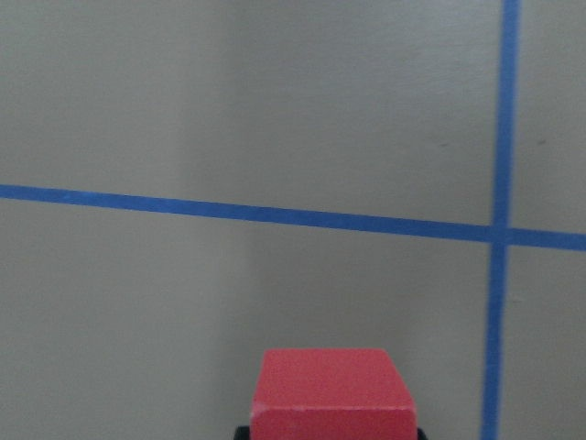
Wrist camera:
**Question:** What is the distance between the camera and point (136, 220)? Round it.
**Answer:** 29 centimetres.

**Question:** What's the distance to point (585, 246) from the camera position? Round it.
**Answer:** 25 centimetres.

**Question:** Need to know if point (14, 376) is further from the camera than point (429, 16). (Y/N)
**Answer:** Y.

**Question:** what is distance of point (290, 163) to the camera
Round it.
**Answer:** 27 centimetres.

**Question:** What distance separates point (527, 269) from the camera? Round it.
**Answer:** 25 centimetres.

